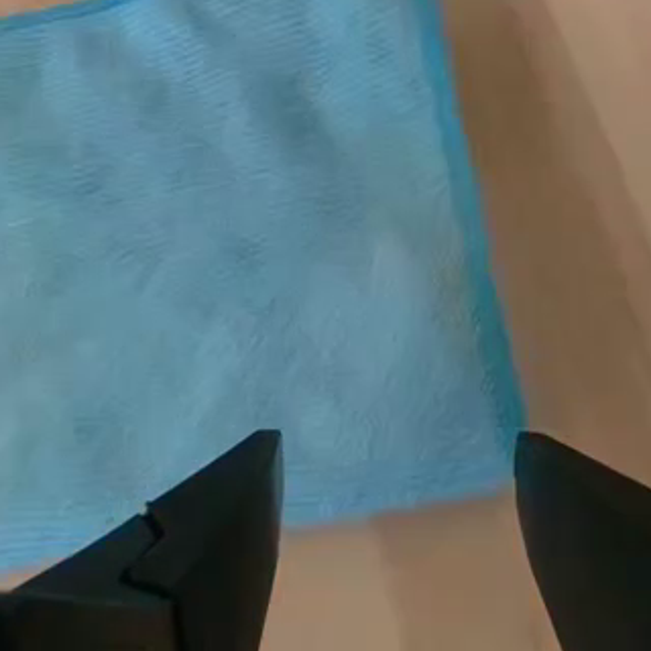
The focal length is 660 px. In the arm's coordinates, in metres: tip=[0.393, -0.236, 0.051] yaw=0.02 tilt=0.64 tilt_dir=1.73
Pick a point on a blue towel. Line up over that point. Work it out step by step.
Blue towel: pixel (82, 228)
Spot straight below the gripper: (402, 475)
Error right in the image ≈ -0.080 m
Error up in the image ≈ 0.063 m
Image right, in the arm's axes = (cos(yaw), sin(yaw)) = (cos(0.02), sin(0.02)) = (1.000, 0.020)
Image up, in the arm's axes = (-sin(yaw), cos(yaw)) = (-0.020, 1.000)
Move = error right · image right + error up · image up = -0.080 · (1.000, 0.020) + 0.063 · (-0.020, 1.000) = (-0.081, 0.061) m
Goal = tip + move = (0.393, -0.236) + (-0.081, 0.061) = (0.312, -0.175) m
Distance to move = √((-0.081)² + 0.061²) = 0.101 m
Lined up before moving (within 0.02 m)? 0.101 ≥ 0.02, so no
